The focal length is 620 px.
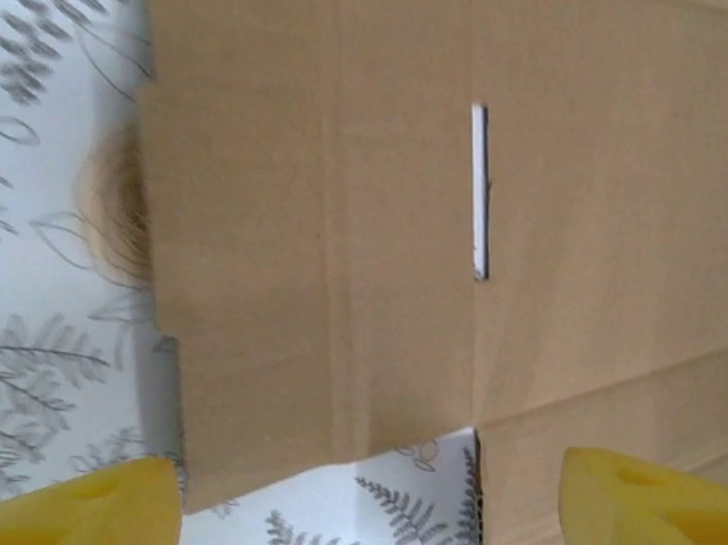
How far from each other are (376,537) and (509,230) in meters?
0.111

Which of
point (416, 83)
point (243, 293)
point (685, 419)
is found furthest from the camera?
point (685, 419)

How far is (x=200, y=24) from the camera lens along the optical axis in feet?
0.495

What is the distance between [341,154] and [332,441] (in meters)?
0.084

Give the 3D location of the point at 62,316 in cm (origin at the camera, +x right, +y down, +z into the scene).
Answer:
(-7.0, 1.0, 14.1)

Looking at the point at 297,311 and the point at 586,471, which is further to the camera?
the point at 297,311

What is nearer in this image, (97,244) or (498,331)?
(97,244)

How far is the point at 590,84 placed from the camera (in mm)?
230

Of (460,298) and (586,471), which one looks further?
(460,298)

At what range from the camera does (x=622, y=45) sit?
0.237 metres

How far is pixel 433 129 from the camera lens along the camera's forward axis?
0.193 meters

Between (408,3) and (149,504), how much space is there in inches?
6.13

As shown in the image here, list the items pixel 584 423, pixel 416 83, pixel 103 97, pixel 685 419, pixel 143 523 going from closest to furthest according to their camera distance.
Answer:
1. pixel 143 523
2. pixel 103 97
3. pixel 416 83
4. pixel 584 423
5. pixel 685 419

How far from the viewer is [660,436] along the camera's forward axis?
27.6 centimetres

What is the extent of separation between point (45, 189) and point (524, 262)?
0.154 m

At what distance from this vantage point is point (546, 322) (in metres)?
0.229

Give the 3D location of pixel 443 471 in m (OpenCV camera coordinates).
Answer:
(0.027, 0.067, 0.210)

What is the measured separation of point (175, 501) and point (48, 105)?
93 millimetres

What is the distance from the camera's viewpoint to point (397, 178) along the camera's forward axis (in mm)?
187

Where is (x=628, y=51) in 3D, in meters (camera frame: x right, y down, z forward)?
(0.104, -0.087, 0.240)

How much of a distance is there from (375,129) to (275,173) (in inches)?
1.38

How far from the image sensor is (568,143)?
22.6 cm

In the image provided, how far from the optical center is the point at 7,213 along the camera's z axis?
0.436 ft
